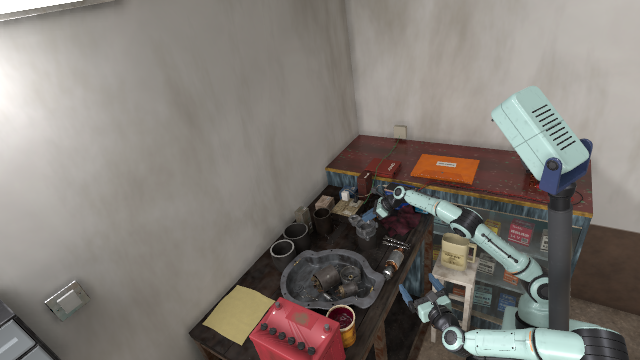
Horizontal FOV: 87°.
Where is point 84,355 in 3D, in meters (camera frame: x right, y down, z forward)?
(-0.721, 0.537, 1.043)

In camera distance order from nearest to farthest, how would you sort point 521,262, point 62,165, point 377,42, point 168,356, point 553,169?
point 553,169 < point 62,165 < point 521,262 < point 168,356 < point 377,42

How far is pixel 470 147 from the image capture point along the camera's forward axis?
2001 millimetres

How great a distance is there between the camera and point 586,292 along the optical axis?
211.7 centimetres

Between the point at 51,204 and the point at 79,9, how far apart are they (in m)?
0.516

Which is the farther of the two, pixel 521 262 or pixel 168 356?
pixel 168 356

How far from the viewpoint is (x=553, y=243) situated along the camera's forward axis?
35.13 inches

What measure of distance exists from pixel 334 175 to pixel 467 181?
74.4cm

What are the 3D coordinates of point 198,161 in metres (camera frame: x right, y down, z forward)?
(-0.456, -0.069, 1.280)

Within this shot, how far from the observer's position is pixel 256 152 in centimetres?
153.8

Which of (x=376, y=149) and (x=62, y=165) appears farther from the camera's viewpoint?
(x=376, y=149)

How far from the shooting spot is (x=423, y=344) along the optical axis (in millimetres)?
2079

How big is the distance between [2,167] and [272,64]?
1.026 m

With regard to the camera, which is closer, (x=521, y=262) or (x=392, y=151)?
(x=521, y=262)

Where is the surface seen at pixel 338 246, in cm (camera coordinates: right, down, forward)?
(9.0, 32.2, 165.1)

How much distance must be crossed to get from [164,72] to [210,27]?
25.7 centimetres

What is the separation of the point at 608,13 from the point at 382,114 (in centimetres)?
115.3

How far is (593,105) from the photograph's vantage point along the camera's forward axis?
1.596 metres

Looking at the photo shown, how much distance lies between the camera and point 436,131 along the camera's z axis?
6.807ft

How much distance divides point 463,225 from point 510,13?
1071 millimetres

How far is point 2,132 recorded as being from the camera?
2.618 ft

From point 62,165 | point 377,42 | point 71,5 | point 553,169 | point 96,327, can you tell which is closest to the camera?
point 553,169

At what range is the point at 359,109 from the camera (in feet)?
7.479
